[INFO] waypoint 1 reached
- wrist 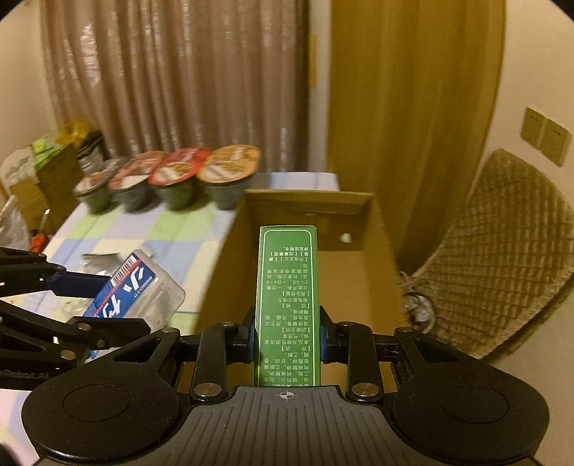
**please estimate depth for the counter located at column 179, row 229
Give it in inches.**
22.2 in

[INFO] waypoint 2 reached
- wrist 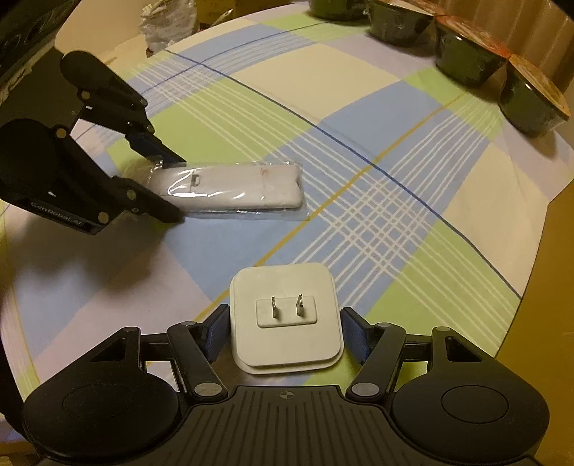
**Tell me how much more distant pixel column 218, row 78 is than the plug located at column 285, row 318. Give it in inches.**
6.2 in

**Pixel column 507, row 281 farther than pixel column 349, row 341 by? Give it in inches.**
2.1 in

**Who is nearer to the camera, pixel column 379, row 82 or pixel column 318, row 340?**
pixel column 318, row 340

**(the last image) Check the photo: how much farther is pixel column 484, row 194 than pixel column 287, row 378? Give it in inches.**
3.0 in

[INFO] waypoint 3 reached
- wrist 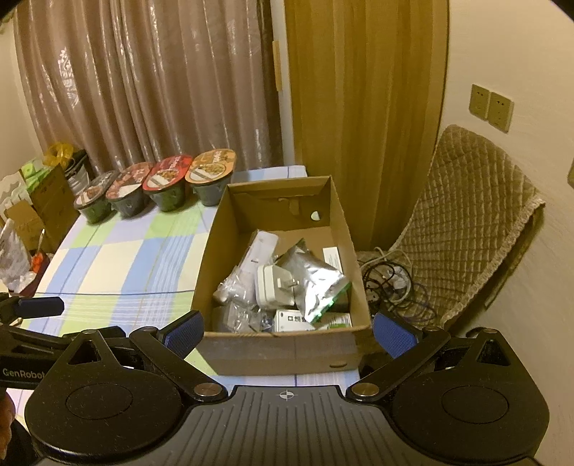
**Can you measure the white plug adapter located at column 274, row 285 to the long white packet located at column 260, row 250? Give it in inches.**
3.4 in

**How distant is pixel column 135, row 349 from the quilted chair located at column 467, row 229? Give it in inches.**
29.6 in

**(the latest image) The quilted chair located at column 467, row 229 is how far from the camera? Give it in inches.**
23.5 in

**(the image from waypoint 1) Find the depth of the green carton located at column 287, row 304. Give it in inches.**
4.5 in

